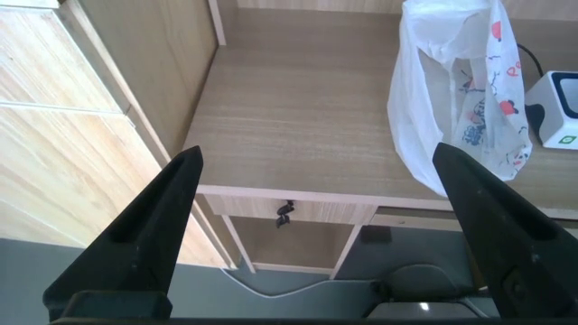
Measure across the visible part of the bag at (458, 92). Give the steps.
Real size ≈ 20.5 cm
Edges: (387, 103), (522, 84)
Size in pixels = √((522 − 387)² + (103 − 84)²) = 136 px
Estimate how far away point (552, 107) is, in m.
0.456
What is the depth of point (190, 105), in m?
0.517
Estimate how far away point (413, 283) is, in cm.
103.5
